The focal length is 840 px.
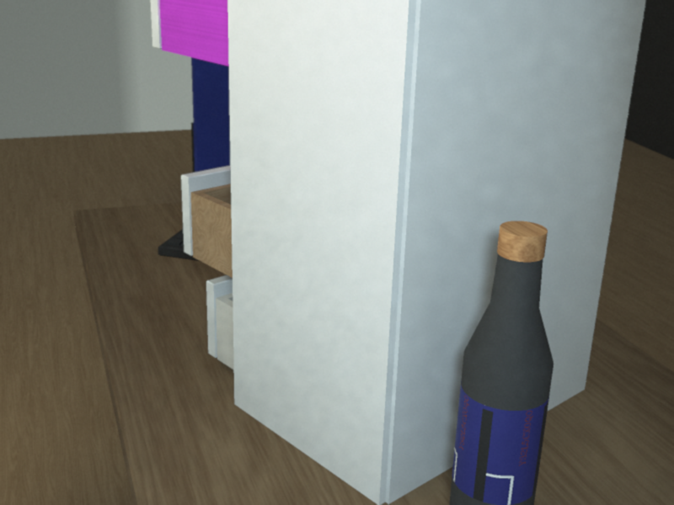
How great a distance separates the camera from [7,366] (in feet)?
7.884

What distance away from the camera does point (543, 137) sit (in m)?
0.636

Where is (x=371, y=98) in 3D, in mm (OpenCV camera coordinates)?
(23, -99, 545)

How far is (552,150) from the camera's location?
0.649m

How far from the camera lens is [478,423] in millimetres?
565

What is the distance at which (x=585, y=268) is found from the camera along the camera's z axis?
0.739 meters

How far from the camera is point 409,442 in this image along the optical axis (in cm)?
63.4

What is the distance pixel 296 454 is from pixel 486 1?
0.384 metres

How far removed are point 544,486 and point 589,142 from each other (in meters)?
0.277

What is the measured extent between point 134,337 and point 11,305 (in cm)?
208.6

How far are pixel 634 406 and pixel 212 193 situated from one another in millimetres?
439

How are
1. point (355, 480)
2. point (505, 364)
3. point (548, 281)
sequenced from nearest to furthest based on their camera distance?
point (505, 364) → point (355, 480) → point (548, 281)

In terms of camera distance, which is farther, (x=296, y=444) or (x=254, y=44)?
(x=296, y=444)

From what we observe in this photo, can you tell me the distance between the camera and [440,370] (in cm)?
63.4

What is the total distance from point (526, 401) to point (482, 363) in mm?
38

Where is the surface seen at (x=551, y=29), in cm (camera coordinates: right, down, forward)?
(15.3, -16.0, 60.2)

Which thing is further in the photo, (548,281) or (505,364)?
(548,281)

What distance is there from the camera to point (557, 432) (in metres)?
0.738

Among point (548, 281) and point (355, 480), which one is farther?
point (548, 281)

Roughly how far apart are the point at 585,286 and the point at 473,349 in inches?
9.11

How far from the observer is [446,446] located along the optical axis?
67.0 centimetres

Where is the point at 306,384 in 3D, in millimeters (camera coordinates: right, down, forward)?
(-24, 105, 673)

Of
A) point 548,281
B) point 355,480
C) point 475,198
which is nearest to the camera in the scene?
point 475,198
